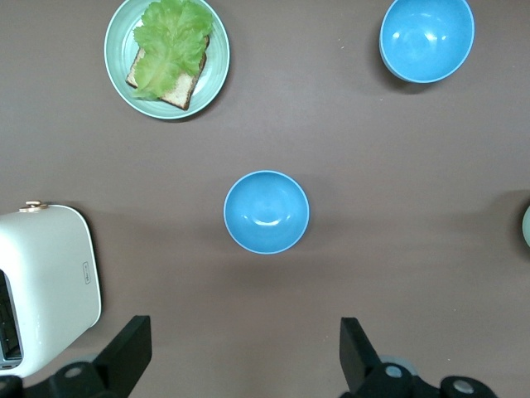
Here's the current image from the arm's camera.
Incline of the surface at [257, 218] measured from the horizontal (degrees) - 8 degrees
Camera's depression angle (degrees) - 82 degrees
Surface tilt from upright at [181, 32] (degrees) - 84 degrees
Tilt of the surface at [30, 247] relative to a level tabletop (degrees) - 88 degrees
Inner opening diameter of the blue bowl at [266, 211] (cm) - 13 cm
